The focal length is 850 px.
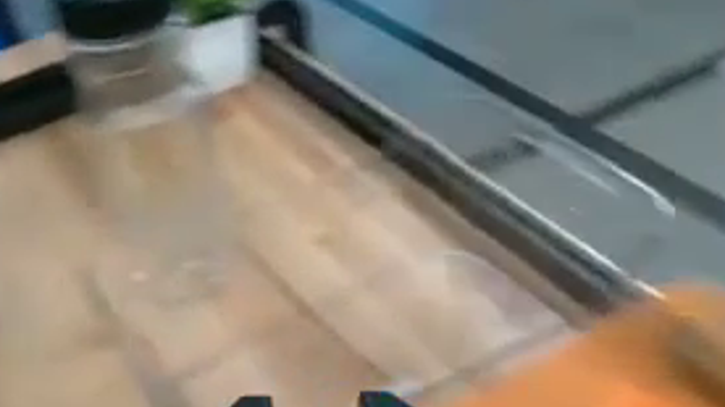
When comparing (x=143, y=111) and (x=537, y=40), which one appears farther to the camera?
(x=537, y=40)

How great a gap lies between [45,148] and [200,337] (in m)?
0.291

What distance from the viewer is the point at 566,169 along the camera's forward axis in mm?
2134

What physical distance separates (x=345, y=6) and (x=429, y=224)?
8.198ft

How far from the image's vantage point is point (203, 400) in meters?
0.476

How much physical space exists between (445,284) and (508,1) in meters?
2.498

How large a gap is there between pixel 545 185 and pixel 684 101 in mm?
520

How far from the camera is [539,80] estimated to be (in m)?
2.489

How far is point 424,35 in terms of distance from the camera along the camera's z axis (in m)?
2.776

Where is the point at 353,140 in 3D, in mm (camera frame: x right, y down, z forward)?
(-9, -49, 690)

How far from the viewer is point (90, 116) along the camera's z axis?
18.68 inches

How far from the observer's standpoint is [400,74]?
2595 mm

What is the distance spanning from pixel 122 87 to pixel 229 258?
0.159 meters

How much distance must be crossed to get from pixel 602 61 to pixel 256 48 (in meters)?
1.919

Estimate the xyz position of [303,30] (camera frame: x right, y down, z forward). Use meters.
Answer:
(-0.059, -0.163, 0.835)

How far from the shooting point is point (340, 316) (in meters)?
0.527

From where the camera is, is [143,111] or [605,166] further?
[605,166]

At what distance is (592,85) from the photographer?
244.0 cm

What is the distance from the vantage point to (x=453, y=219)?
1.967ft

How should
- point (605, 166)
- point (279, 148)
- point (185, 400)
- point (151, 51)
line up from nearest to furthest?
point (151, 51) → point (185, 400) → point (279, 148) → point (605, 166)

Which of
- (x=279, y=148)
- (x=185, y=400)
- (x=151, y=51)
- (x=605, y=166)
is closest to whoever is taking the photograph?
(x=151, y=51)

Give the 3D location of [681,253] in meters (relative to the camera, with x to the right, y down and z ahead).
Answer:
(0.657, 0.109, 1.875)

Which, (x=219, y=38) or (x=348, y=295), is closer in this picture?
(x=348, y=295)
